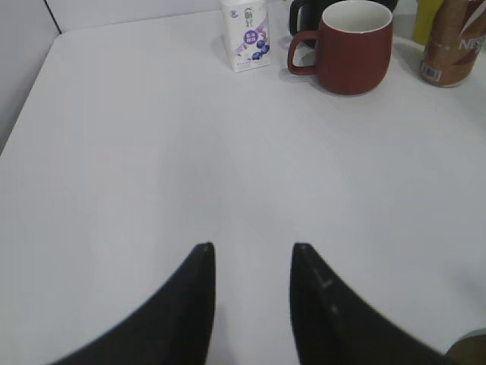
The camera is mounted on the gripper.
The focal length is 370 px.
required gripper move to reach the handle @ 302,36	Right by 6.4 centimeters, up by 6.3 centimeters, forward by 36.7 centimeters
